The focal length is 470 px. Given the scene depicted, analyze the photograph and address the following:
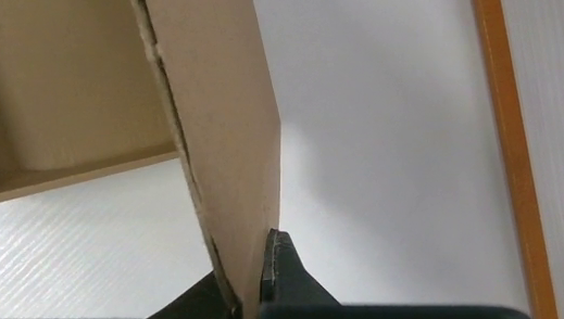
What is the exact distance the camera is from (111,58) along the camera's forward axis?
12.28 inches

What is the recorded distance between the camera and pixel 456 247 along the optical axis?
403 millimetres

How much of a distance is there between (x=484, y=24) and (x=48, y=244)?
36.2 cm

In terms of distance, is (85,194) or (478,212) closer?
(85,194)

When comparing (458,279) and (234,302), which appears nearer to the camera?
(234,302)

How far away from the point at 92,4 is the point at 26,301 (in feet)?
0.657

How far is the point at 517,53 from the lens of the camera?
39.7 cm

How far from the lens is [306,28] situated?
13.68 inches

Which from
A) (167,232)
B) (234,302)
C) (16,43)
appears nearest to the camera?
(234,302)

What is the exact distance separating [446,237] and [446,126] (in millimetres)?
94

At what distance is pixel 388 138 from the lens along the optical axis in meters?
0.374

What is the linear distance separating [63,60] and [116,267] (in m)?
0.143

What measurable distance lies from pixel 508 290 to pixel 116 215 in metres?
0.345

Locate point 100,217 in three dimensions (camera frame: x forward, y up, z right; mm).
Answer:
(320, -40, -124)

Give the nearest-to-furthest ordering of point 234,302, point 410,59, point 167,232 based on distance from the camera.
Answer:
point 234,302 < point 167,232 < point 410,59

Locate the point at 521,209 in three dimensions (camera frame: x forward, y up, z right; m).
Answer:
(0.401, -0.044, 0.206)

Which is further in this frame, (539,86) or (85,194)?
(539,86)

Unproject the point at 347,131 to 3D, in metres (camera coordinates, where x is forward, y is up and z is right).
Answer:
(0.364, 0.021, 0.050)

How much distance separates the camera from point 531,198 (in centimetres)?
40.4

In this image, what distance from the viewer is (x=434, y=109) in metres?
0.383

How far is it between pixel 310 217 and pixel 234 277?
0.276 m

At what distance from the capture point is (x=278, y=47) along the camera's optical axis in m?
0.343

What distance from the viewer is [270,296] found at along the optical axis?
0.294ft
